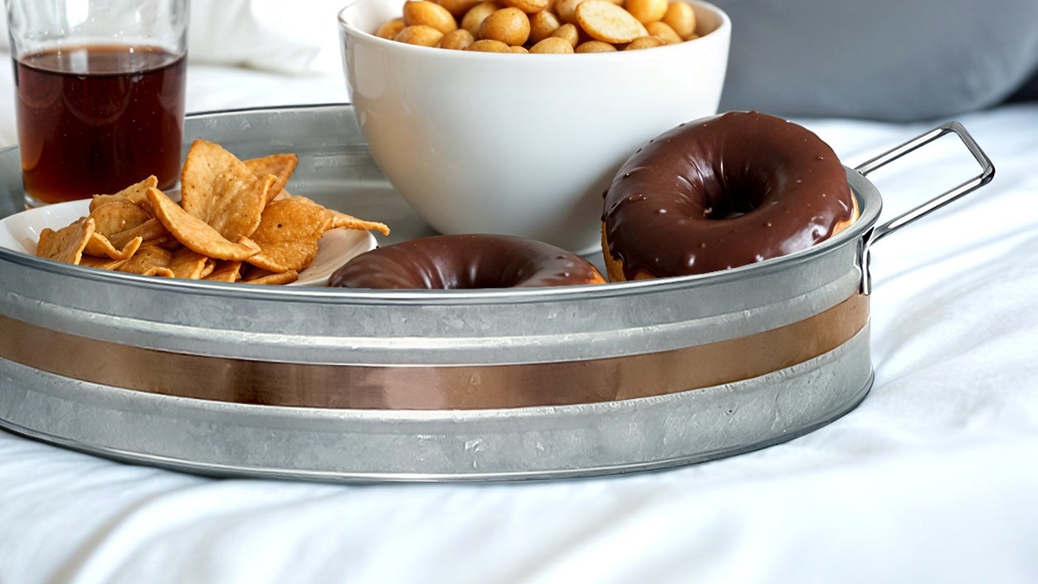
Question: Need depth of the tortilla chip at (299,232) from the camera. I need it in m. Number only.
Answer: 0.754

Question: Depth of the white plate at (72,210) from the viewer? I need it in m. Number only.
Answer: 0.796

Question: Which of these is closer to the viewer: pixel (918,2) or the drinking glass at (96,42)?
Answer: drinking glass at (96,42)

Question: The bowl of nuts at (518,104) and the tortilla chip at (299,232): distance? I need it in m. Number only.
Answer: 0.099

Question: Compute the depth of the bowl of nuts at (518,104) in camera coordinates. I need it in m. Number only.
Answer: 0.790

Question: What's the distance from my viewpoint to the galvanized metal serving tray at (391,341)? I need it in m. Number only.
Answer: 0.657

